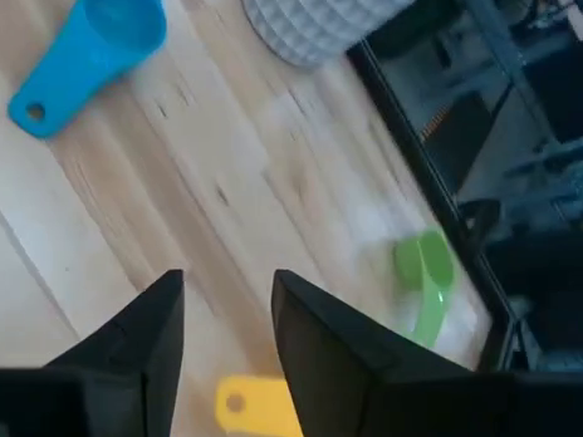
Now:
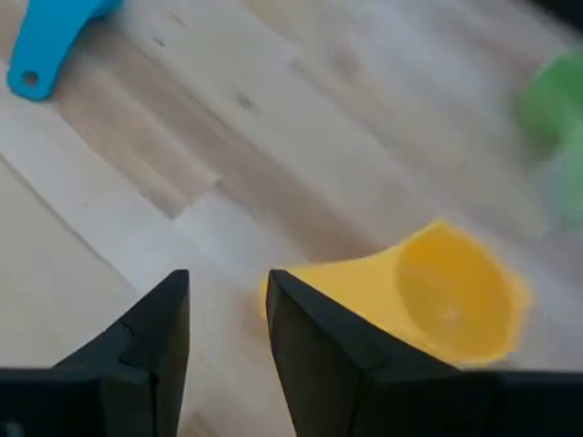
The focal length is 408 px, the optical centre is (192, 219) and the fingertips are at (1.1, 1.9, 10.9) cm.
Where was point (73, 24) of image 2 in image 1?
[98, 73]
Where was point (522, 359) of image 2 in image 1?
out of view
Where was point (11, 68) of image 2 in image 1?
[18, 95]
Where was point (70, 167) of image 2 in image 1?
[57, 224]
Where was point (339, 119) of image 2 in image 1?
[288, 233]
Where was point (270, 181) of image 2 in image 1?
[231, 279]
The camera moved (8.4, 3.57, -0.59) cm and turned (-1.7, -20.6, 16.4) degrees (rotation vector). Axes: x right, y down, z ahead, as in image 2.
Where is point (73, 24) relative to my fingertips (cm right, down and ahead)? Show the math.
Same point in image 1: (98, 73)
Lens distortion: small
Without the rotation = (98, 73) rotated by (1.7, 20.6, -16.4) degrees = (206, 76)
Shift in x = 206 - 73 = 133 px
Pixels from centre = 206 - 192 = 14 px
Depth = (focal length * move right - pixels from centre * move ahead) / shift = (408 * 8.4 - 14 * (-0.59)) / 133 = (3427.2 - (-8.26)) / 133 = 3435.46 / 133 = 25.8 cm
Right of the camera = (x - centre x) * depth / focal length = (73 - 192) * 25.8 / 408 = -7.5 cm
Down from the camera = (y - centre y) * depth / focal length = (24 - 219) * 25.8 / 408 = -12.3 cm
From the fingertips = (right, down, depth) - fingertips = (-7.5, -12.3, 25.8) - (1.1, 1.9, 10.9) = (-8.6, -14.2, 14.9) cm
Would the fingertips close on that exact spot? no
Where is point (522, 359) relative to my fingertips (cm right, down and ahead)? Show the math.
Same point in image 1: out of view, so can't triangulate
Depth ~ 24.6 cm
Right of the camera ~ 20.2 cm
Down from the camera ~ 8.6 cm
From the fingertips = (right, down, depth) - fingertips = (20.2, 8.6, 24.6) - (1.1, 1.9, 10.9) = (19.1, 6.7, 13.7) cm
Would the fingertips close on that exact spot? no
